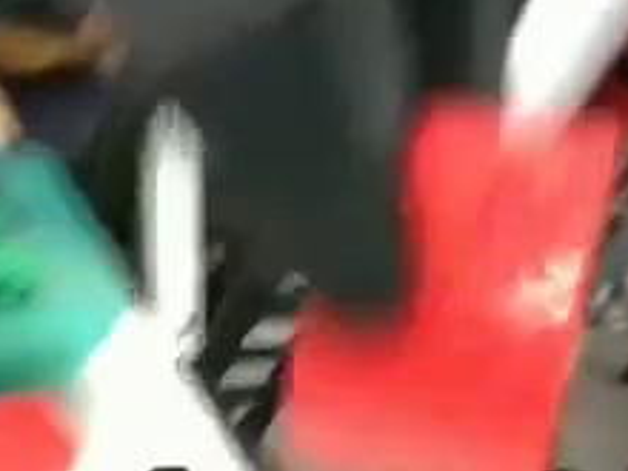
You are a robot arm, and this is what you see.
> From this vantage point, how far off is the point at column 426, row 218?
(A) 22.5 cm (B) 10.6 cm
B
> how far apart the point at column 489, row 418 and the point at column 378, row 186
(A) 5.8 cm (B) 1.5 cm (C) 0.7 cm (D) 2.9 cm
D
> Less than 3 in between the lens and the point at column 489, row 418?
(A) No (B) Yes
A
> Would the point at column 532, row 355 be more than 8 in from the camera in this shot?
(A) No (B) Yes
A
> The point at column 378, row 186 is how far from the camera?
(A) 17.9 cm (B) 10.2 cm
B
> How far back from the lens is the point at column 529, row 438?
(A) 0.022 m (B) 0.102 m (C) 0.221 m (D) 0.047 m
B
